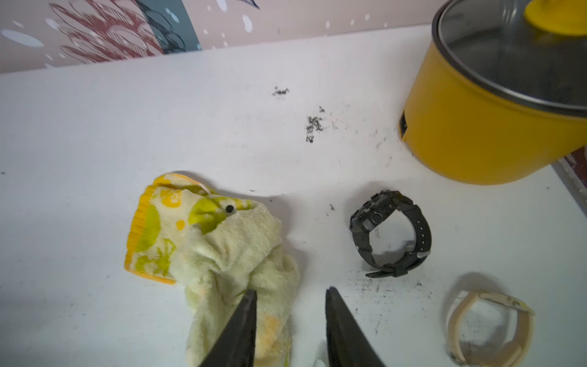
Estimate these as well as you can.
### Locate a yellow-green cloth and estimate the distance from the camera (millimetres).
(215, 251), 177 mm

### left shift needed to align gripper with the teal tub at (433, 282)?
I can't answer that: there isn't a teal tub in the photo.

